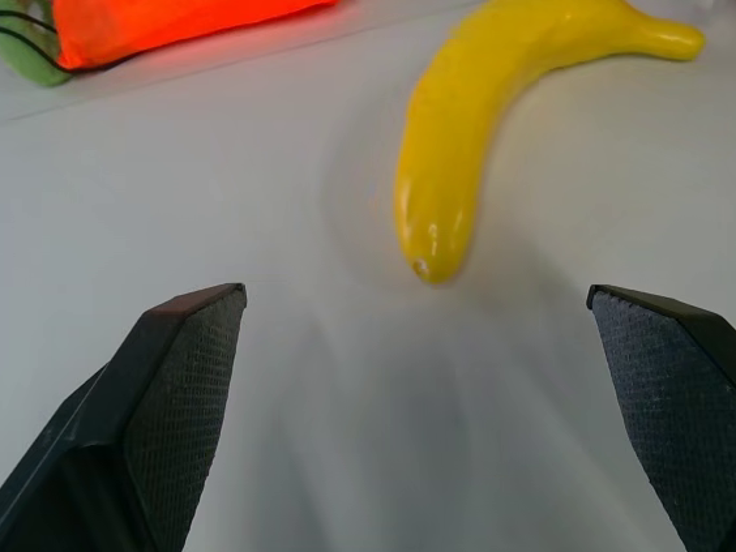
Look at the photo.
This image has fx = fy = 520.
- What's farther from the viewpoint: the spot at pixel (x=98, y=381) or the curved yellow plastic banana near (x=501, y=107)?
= curved yellow plastic banana near (x=501, y=107)
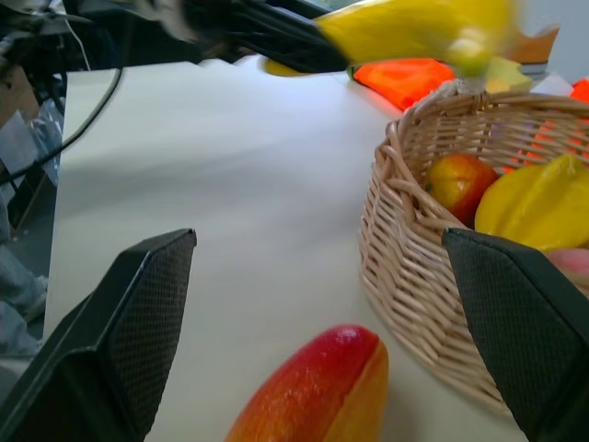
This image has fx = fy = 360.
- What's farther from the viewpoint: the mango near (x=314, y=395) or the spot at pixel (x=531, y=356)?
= mango near (x=314, y=395)
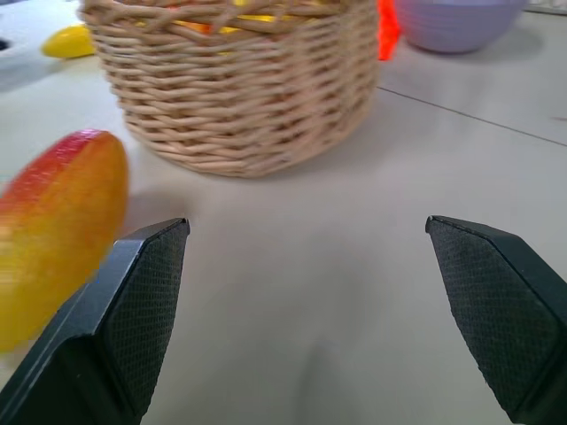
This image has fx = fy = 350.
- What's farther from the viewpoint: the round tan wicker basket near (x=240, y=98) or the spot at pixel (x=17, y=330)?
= round tan wicker basket near (x=240, y=98)
